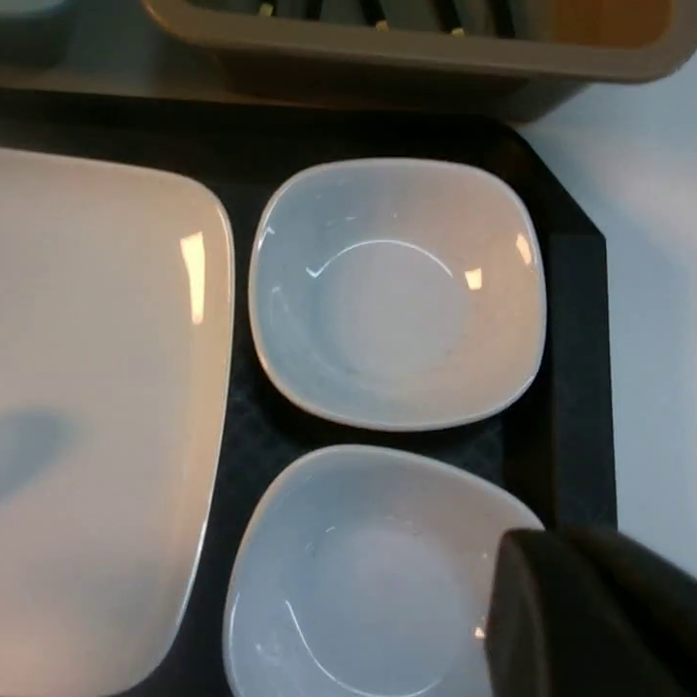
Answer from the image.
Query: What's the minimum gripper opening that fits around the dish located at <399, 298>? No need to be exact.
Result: Roughly 0.13 m
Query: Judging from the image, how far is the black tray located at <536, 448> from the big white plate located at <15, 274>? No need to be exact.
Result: Roughly 0.24 m
